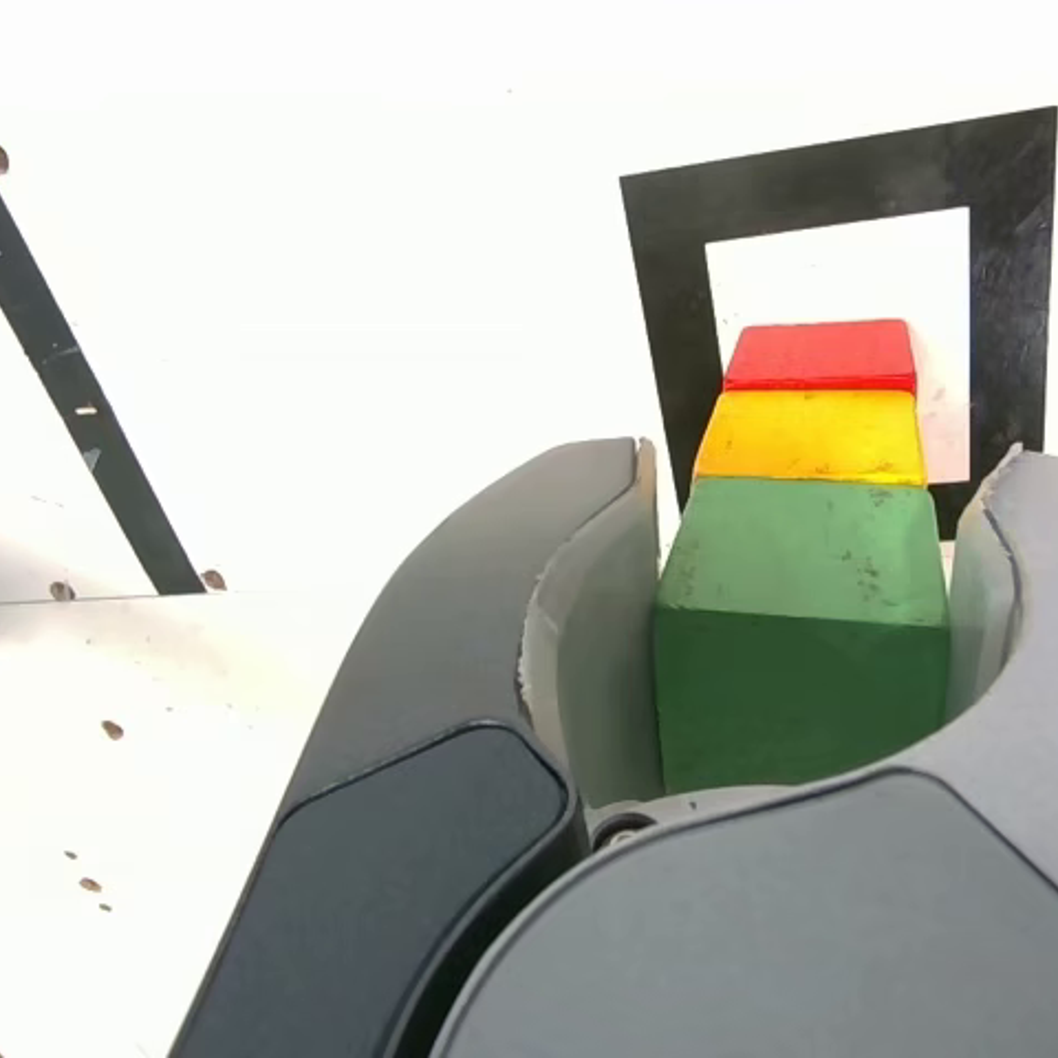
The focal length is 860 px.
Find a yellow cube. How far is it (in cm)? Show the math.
Position in the image: (807, 435)
Endpoints: (707, 430), (917, 438)
Size in pixels = √((917 - 707)² + (438 - 430)²) = 210 px
True size ≈ 3.9 cm
Depth = focal length × true size / size in pixels = 860 × 3.9 / 210 = 16.0 cm
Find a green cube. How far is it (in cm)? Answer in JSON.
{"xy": [803, 596], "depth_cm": 11.8}
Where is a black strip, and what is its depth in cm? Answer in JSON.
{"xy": [18, 287], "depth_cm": 24.6}
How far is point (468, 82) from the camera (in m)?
0.20
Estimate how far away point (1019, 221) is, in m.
0.19
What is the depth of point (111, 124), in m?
0.22
